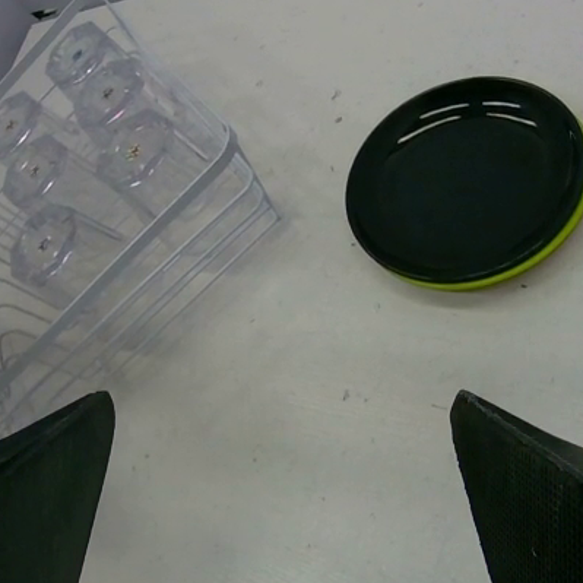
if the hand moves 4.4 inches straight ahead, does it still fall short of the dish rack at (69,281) Yep.
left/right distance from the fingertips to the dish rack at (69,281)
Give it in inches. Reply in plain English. Probably 6.1 inches to the left.
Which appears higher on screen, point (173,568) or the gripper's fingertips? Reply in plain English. The gripper's fingertips are higher in the photo.
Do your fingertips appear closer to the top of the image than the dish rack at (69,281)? Nope.
